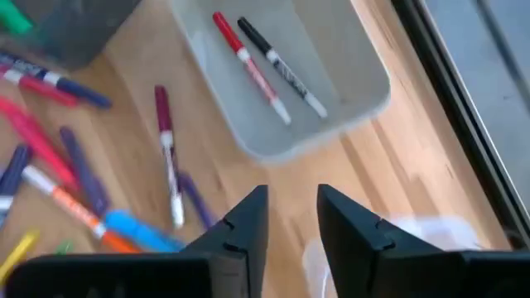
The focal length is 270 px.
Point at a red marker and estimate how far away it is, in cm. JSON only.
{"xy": [240, 50], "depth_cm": 27.1}
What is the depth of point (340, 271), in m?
0.08
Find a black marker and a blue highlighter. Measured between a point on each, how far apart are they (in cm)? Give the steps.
Black marker: pixel (258, 40), depth ≈ 27.5 cm
Blue highlighter: pixel (135, 230), depth ≈ 23.6 cm
Difference in the image plane ≈ 21.2 cm
Depth difference = 27.5 − 23.6 = 3.9 cm
Straight-line distance = √(difference in the image plane² + depth difference²) = √(21.2² + 3.9²) = 21.6 cm
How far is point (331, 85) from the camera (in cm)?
29.0
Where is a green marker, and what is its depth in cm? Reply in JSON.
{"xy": [13, 20], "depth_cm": 23.3}
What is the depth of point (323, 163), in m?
0.29
